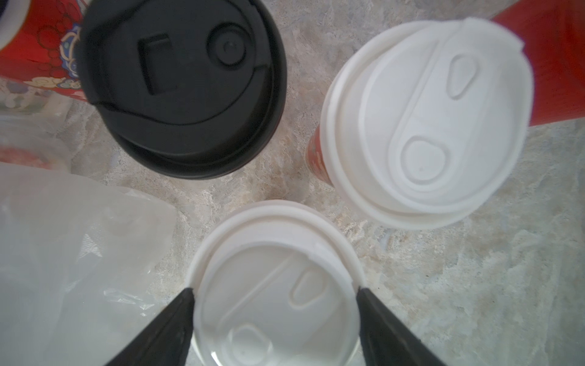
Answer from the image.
**Question:** Which direction, right or left, must x grow across the image so that the black-lidded cup gets a smaller x than the white lid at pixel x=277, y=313?
Options: left | right
**Answer:** right

**Question:** Which direction, right or left, would you tug the black-lidded cup to get it farther from the middle of the image?
Options: left | right
**Answer:** left

**Question:** A horizontal line sweeps up the photo from the bottom edge. Which of the black-lidded cup or the white lid does it touch first?
Options: the black-lidded cup | the white lid
**Answer:** the white lid

